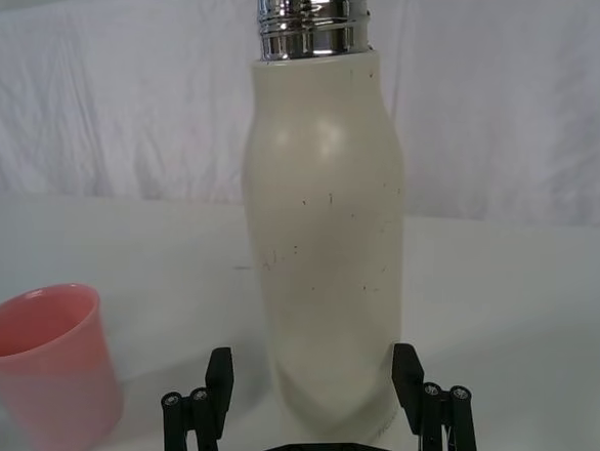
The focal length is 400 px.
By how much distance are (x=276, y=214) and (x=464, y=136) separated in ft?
1.43

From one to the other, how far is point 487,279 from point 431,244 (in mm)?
87

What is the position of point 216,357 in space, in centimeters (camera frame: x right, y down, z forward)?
(-3.3, 5.3, 16.0)

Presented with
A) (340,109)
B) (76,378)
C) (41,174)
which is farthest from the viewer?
(41,174)

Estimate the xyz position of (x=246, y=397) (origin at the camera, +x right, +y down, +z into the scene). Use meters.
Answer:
(-0.036, 0.114, 0.266)

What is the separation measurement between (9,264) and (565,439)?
0.57 meters

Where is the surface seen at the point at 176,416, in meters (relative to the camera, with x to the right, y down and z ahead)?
(-0.043, 0.067, 0.139)

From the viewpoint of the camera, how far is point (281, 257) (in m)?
0.15

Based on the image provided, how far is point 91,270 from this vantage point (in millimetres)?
458

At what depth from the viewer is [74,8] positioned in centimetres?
62.2

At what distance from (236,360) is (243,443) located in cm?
7.3

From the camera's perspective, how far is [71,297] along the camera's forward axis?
0.25 m

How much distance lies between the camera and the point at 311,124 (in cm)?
13.4

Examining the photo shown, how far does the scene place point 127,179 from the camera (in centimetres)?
72.1

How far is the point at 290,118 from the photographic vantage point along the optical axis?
137mm

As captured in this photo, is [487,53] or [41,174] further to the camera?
[41,174]

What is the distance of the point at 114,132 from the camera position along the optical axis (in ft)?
2.26

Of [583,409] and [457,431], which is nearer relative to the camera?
[457,431]

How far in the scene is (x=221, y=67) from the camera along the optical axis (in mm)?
581

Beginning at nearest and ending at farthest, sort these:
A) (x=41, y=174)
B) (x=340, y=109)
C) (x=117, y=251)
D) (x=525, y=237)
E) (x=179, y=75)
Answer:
(x=340, y=109) → (x=525, y=237) → (x=117, y=251) → (x=179, y=75) → (x=41, y=174)

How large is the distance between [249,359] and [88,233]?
14.99 inches

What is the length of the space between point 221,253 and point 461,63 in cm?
36.0

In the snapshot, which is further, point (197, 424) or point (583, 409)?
point (583, 409)
